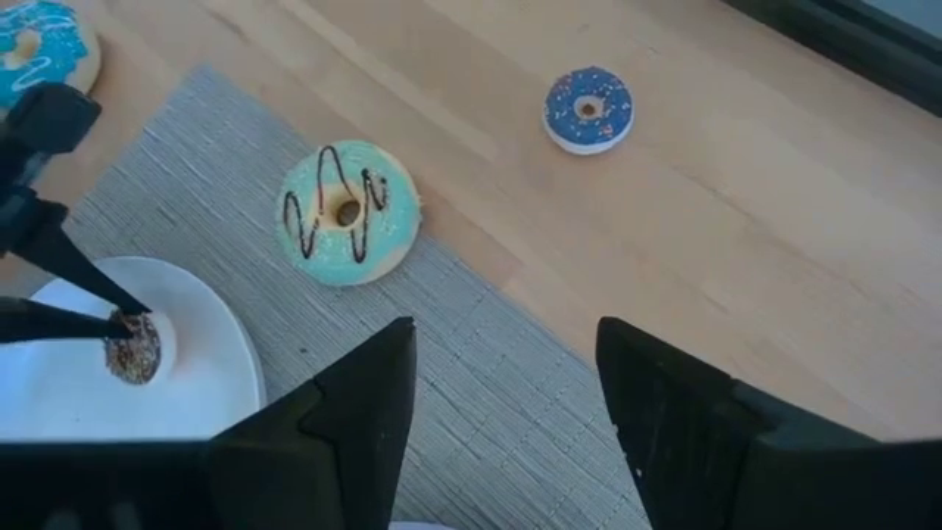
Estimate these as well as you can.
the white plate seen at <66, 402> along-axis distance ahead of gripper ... 14.6 centimetres.
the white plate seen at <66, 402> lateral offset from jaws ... 26.2 centimetres left.
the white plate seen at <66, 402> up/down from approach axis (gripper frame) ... 12.5 centimetres down.
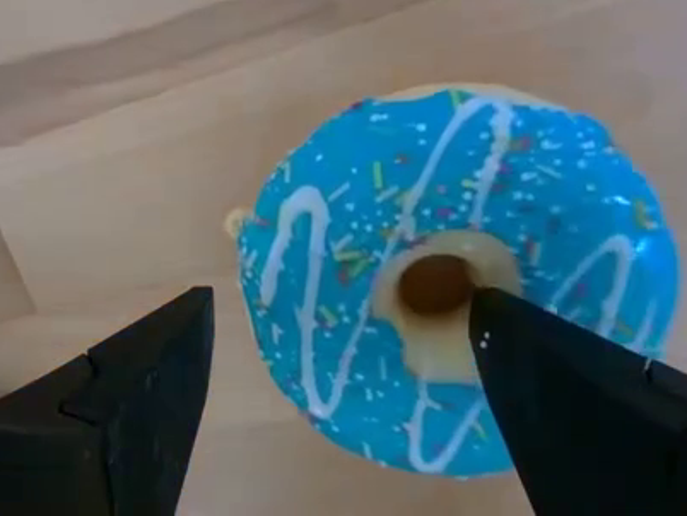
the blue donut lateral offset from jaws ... 2.2 centimetres right.
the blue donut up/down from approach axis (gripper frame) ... 3.0 centimetres up.
